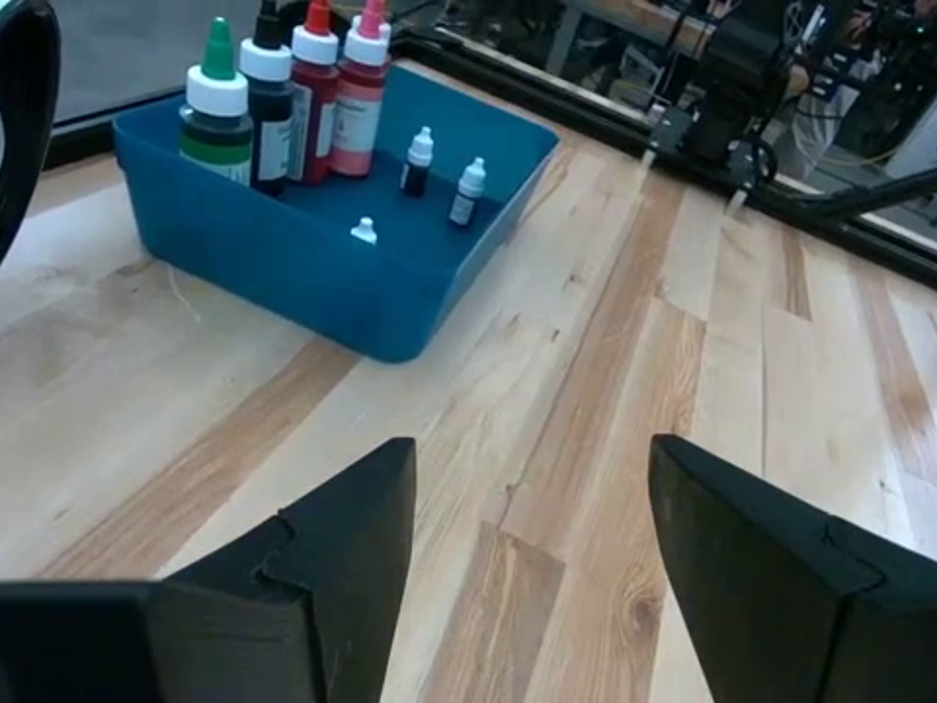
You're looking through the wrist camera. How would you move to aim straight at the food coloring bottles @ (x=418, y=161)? 57 mm left and 33 mm up
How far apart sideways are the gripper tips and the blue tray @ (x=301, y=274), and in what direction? 98 mm left
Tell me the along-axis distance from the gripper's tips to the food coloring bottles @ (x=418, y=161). 389 mm
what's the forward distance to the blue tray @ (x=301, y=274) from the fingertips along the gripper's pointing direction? 206 mm
